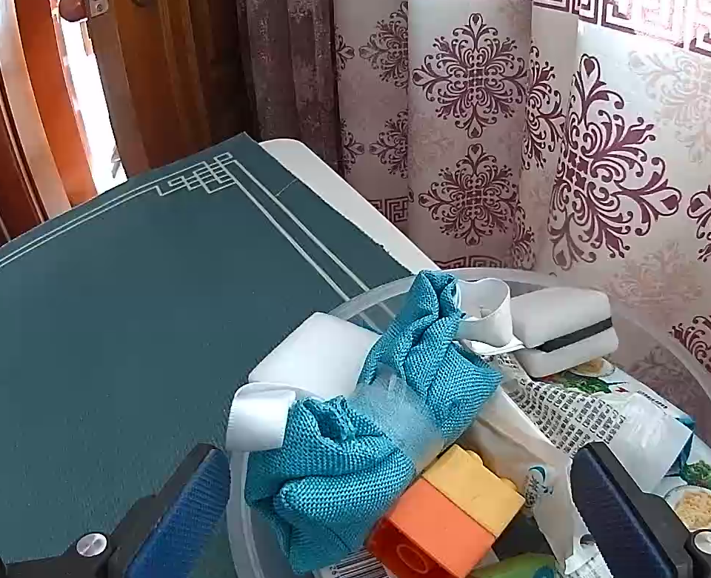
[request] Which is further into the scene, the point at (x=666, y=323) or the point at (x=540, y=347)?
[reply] The point at (x=666, y=323).
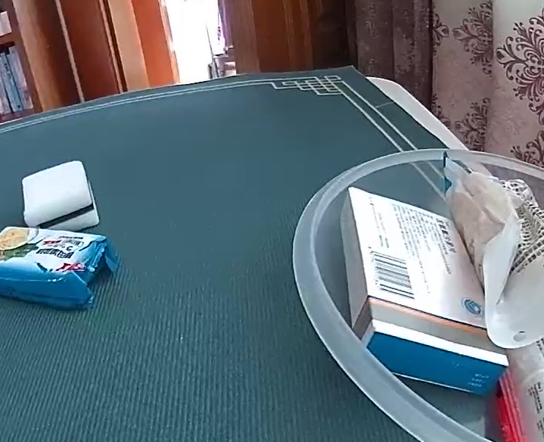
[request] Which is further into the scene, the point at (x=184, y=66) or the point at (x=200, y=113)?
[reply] The point at (x=184, y=66).
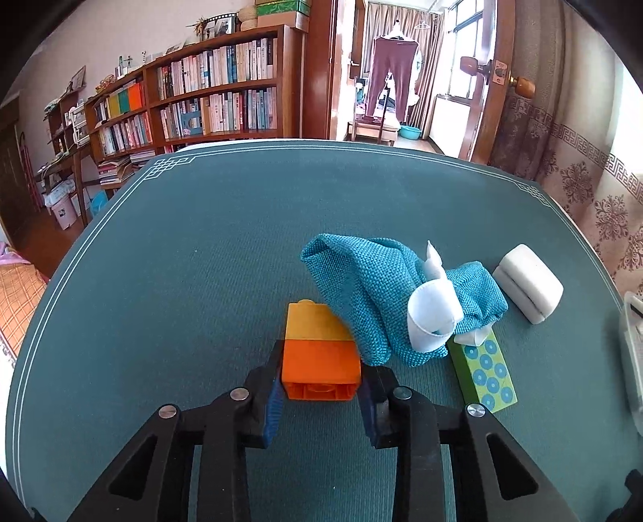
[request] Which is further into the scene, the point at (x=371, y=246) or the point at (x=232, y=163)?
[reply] The point at (x=232, y=163).
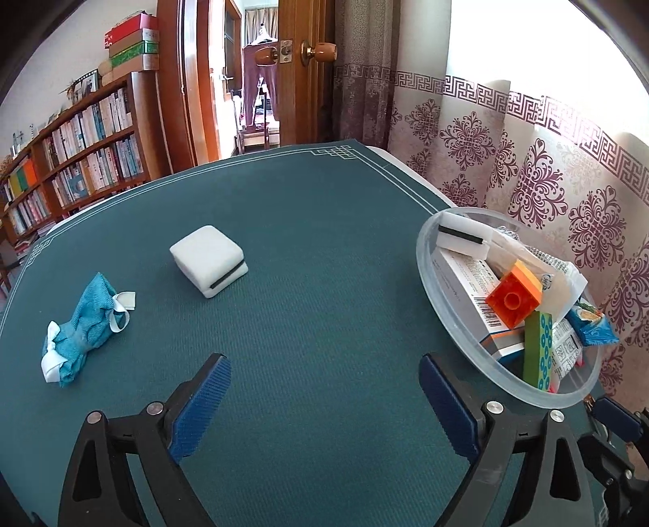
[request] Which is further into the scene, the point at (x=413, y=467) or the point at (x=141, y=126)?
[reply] The point at (x=141, y=126).
